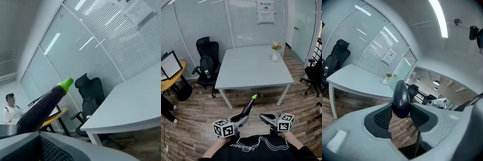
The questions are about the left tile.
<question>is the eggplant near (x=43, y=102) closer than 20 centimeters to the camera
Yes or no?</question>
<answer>Yes.</answer>
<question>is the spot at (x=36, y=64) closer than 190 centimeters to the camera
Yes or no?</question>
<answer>No.</answer>
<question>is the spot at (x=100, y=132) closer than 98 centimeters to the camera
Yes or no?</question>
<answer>Yes.</answer>
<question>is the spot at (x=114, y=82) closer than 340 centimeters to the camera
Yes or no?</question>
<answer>Yes.</answer>
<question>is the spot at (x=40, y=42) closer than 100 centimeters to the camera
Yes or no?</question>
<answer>No.</answer>
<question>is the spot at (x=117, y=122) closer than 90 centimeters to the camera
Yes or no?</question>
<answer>Yes.</answer>
